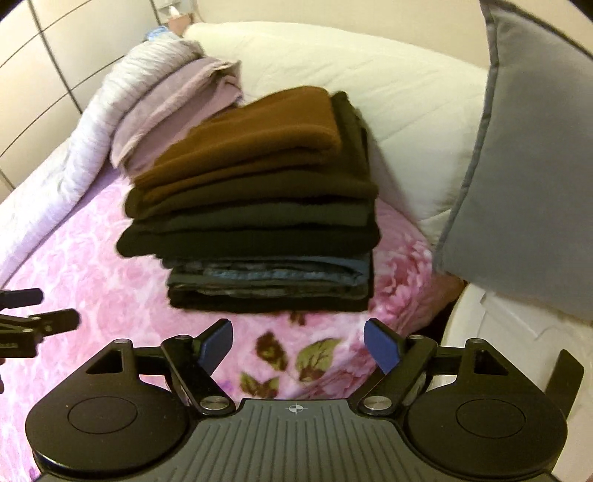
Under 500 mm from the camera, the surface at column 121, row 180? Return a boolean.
false
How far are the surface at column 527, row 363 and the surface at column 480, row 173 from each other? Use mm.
roughly 283 mm
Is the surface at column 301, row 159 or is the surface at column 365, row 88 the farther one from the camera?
the surface at column 365, row 88
